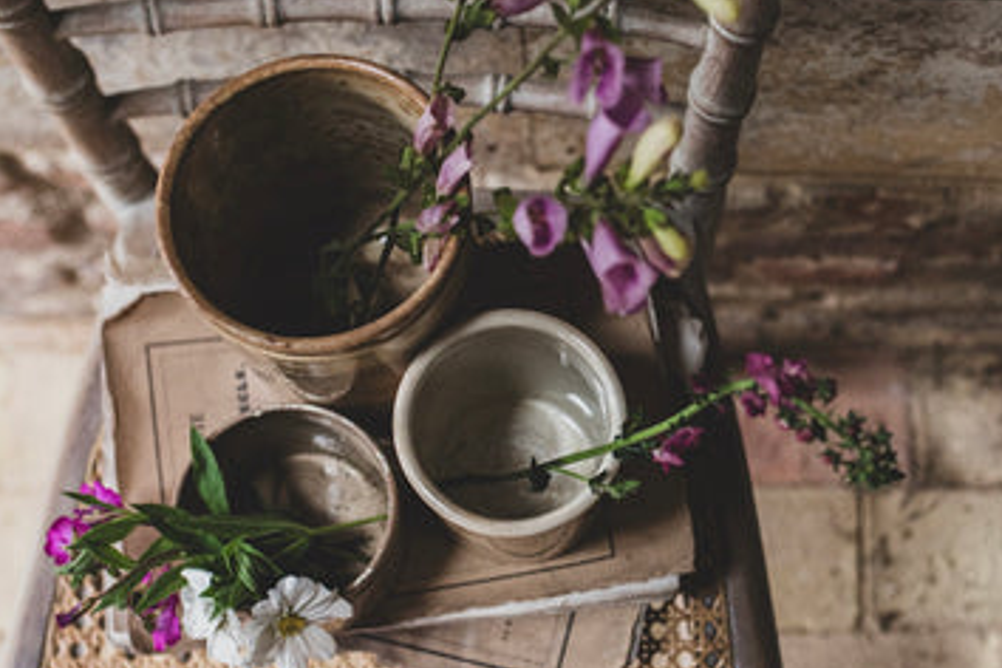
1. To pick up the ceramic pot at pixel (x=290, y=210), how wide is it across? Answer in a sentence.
My estimate is 6.0 in.
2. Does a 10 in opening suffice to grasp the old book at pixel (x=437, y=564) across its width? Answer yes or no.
Yes.
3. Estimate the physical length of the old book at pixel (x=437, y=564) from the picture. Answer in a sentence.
I'd put the old book at pixel (x=437, y=564) at 11.5 in.
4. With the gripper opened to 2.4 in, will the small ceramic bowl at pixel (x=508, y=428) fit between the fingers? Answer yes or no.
No.
